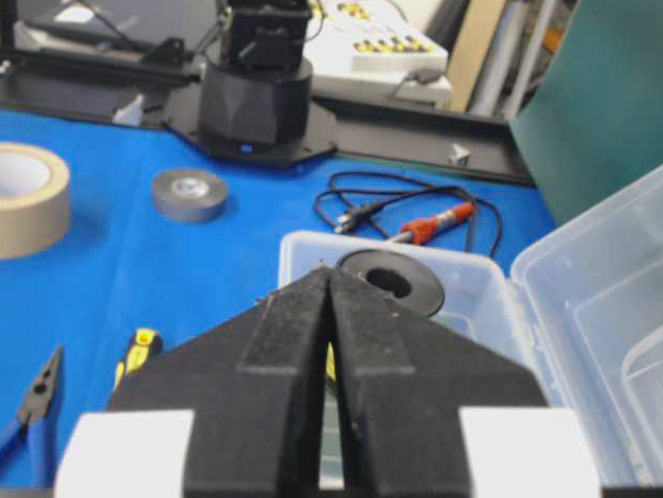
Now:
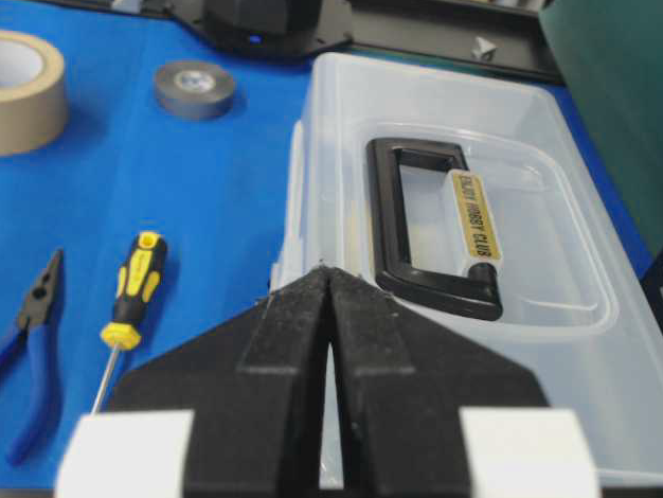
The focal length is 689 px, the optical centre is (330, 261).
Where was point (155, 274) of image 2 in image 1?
hidden
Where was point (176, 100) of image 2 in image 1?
[173, 205]
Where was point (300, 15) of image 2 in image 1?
[288, 126]
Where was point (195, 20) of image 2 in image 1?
[191, 132]
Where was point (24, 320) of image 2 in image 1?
[25, 414]
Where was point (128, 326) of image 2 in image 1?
hidden
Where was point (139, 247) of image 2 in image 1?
[136, 343]
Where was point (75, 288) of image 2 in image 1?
[74, 384]
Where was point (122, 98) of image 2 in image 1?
[121, 203]
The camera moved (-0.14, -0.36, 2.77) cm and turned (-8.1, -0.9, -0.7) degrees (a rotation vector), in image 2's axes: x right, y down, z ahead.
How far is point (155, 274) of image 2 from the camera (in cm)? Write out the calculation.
Same point in image 1: hidden, so can't triangulate
Depth by eye ≈ 42.4 cm
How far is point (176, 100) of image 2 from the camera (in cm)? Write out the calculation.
Same point in image 1: (173, 205)
Lens distortion: small
Without the rotation = (173, 205) rotated by (8.1, 0.9, 0.7) degrees = (182, 104)
Parallax in x = 182 - 176 = 6 px, too small to triangulate
Depth by eye ≈ 56.7 cm
